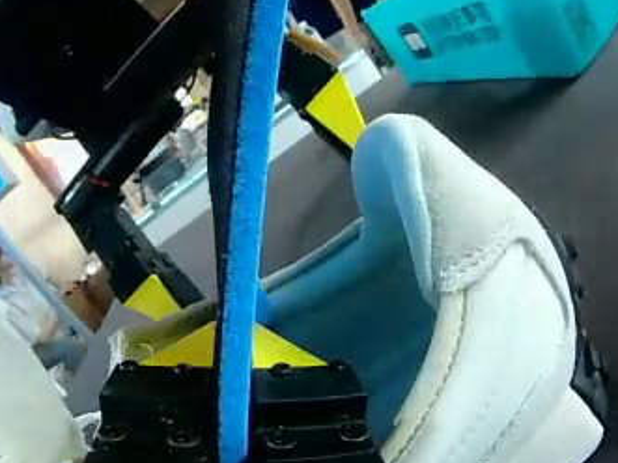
the spot at [501, 217] / the shoe at [469, 342] distance (centimetres): 3.0
the shoe at [469, 342] distance to camera (centimetres): 7.9
depth at the spot at [320, 92] (centimetres): 13.7
distance between the spot at [90, 316] and the spot at [320, 92] (centimetres): 188.3
the spot at [92, 221] z distance from camera (centimetres): 16.0
